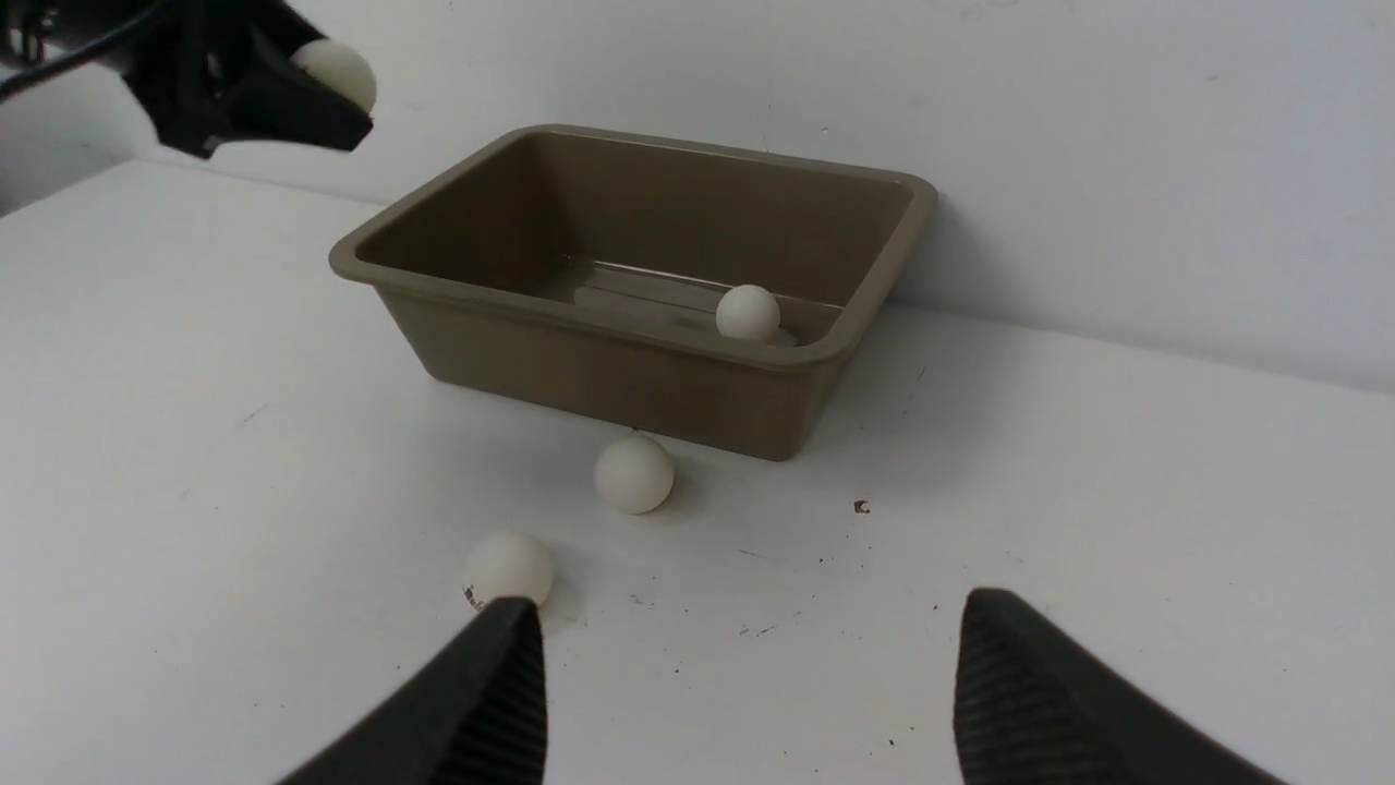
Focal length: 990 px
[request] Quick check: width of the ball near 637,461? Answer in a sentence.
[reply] The span of the ball near 637,461 from edge to edge is 4.0 centimetres.
